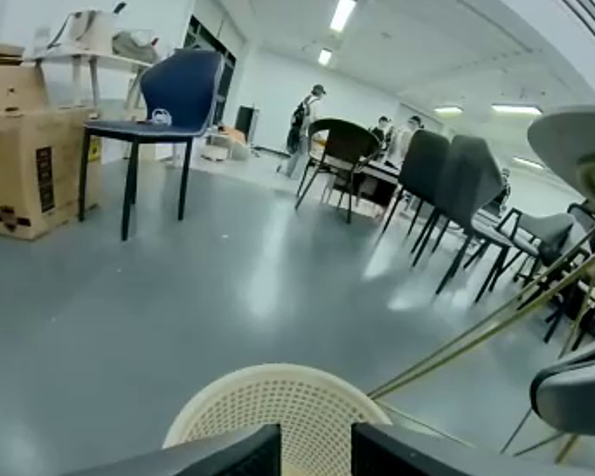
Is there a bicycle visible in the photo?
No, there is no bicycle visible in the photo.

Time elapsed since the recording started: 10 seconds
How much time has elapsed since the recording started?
The elapsed time is 10 seconds.

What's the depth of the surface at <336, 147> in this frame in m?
1.849 m

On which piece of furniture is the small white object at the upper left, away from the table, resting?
On the blue chair

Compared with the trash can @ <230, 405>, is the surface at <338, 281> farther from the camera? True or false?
true

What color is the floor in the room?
The floor is grey.

